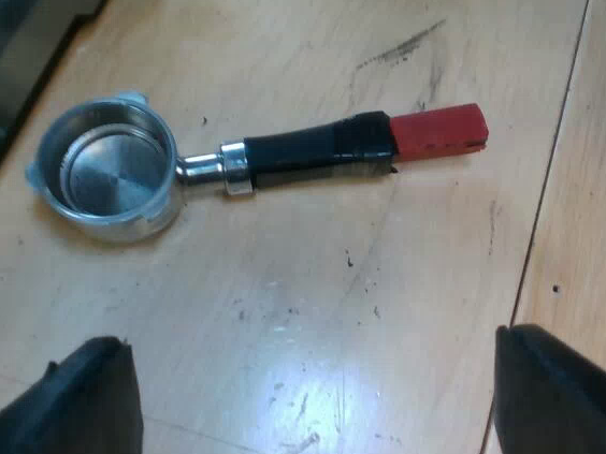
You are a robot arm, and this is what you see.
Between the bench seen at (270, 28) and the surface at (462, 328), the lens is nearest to the surface at (462, 328).
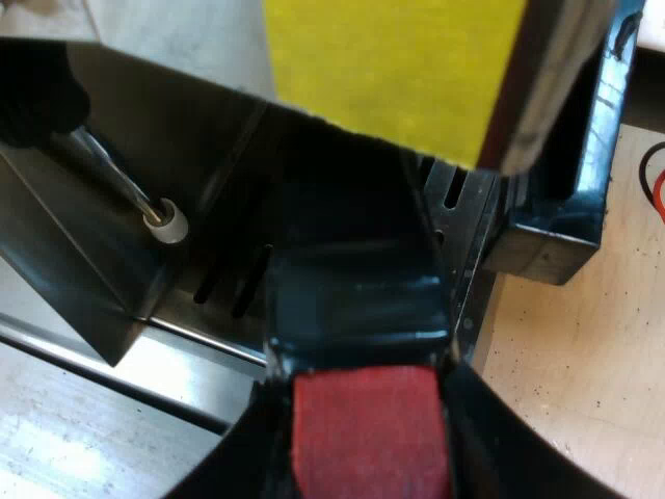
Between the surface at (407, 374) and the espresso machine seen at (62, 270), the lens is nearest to the surface at (407, 374).
